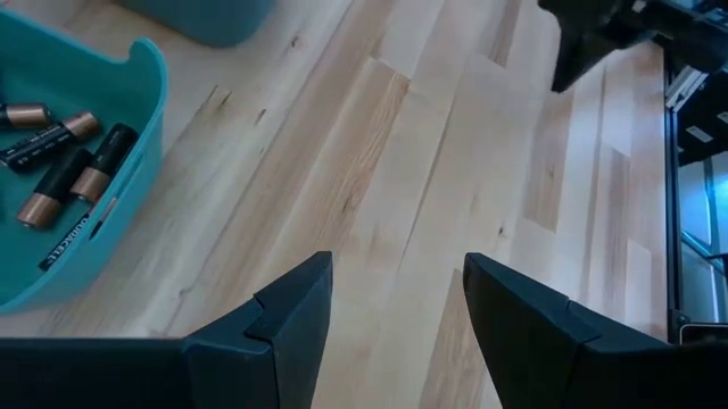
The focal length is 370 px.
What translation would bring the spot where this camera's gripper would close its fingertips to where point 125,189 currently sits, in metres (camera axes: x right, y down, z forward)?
(-0.125, -0.028, 0.064)

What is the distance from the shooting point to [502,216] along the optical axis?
1.051ft

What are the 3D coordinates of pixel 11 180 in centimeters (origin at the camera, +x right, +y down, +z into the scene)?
(-19.5, -1.6, 20.0)

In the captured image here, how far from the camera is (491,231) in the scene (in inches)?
12.26

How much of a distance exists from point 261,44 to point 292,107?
0.059m

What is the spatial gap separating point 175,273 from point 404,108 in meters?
0.217

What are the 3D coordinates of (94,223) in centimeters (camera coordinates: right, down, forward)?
(-11.0, 0.6, 14.8)

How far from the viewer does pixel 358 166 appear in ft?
0.935

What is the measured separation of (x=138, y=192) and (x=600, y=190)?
40.5 cm

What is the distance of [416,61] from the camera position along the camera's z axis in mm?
341

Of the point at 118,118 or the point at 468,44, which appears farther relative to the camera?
the point at 468,44

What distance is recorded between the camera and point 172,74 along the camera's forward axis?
256 millimetres

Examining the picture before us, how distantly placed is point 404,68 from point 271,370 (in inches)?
12.55

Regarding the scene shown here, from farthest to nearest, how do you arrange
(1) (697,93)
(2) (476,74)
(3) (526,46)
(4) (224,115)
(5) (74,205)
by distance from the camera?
1. (1) (697,93)
2. (3) (526,46)
3. (2) (476,74)
4. (4) (224,115)
5. (5) (74,205)

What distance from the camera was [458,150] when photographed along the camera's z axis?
326 mm

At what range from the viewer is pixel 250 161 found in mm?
256

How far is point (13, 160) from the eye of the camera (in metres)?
0.194

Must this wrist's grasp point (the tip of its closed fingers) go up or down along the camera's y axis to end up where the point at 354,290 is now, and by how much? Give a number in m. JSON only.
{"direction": "down", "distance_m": 0.037}

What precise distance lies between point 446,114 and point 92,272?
28.5cm

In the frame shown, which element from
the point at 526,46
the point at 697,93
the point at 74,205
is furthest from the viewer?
the point at 697,93

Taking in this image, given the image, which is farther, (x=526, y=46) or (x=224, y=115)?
(x=526, y=46)

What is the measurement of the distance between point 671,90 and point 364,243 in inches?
19.25

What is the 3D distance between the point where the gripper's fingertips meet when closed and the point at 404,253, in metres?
0.168

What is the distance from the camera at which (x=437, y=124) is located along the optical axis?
32.7cm

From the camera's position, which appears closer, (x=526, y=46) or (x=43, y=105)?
(x=43, y=105)

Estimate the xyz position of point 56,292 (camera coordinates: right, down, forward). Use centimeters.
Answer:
(-13.1, 3.5, 15.4)

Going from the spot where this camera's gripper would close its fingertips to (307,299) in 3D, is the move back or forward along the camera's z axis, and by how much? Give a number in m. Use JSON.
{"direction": "back", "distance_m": 0.032}
